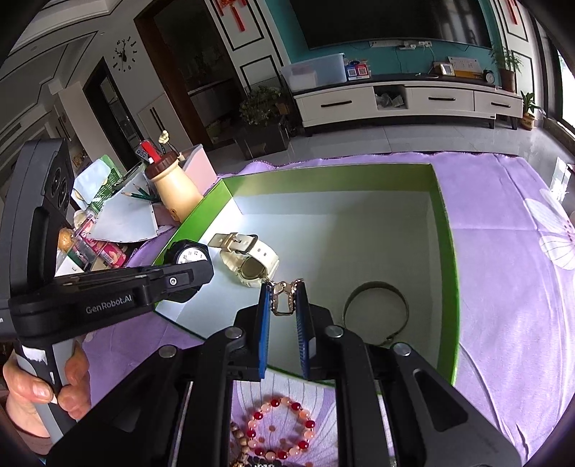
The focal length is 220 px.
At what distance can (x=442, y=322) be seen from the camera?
0.111 metres

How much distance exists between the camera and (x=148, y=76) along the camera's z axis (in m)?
1.718

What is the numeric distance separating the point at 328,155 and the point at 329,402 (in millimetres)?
1428

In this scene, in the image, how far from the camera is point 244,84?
5.622ft

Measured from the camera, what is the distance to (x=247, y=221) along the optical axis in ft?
1.107

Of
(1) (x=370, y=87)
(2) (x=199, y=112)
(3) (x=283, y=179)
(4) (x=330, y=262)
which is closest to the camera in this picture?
(4) (x=330, y=262)

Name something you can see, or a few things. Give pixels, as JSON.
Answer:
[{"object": "cream watch", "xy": [251, 260]}, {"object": "gold chain bracelet", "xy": [283, 294]}, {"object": "bangle", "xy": [375, 309]}]

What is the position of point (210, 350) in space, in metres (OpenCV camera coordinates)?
(-0.025, 0.039, 0.064)

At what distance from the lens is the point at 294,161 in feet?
4.838

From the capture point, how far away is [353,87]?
1287 mm

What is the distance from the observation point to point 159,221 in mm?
418

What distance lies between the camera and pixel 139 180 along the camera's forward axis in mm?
420

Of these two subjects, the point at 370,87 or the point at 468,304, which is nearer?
the point at 468,304

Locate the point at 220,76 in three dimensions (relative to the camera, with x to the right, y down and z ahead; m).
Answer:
(-1.063, -2.631, 2.905)

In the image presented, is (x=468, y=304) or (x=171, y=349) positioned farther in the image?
(x=468, y=304)

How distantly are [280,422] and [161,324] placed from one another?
19.7 cm

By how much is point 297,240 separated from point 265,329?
0.196m

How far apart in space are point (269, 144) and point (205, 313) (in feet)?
5.284
